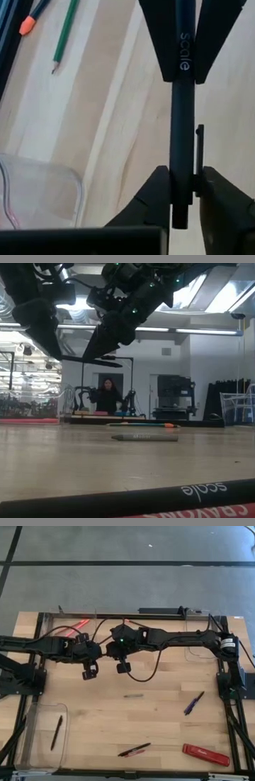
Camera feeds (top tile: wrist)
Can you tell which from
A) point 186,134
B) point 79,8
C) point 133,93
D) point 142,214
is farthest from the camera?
point 79,8

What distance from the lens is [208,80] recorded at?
0.250m

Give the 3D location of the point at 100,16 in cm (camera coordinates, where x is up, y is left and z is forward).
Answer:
(13.0, 3.1, 31.7)

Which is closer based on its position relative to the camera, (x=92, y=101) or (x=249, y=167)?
(x=249, y=167)

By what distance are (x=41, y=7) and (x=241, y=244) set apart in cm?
37.3

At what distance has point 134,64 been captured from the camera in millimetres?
286

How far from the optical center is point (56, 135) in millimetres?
309

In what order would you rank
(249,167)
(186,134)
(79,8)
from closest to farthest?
(186,134) < (249,167) < (79,8)

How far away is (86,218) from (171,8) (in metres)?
0.236

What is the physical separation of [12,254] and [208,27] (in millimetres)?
89

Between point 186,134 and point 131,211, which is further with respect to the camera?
point 186,134

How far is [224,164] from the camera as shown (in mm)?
229

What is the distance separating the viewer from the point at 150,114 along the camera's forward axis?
268 mm

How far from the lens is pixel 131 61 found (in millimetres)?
288

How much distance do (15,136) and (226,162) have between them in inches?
9.68

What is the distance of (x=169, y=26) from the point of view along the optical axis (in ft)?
0.308

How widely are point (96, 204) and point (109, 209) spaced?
0.051ft

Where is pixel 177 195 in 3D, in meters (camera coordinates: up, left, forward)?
(-0.020, -0.015, 0.074)

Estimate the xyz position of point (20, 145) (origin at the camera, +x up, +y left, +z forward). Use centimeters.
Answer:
(-2.1, 12.4, 32.6)

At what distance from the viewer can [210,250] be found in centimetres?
7.7

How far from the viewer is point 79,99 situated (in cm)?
30.6

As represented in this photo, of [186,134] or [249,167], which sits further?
[249,167]

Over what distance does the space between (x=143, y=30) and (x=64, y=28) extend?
101mm
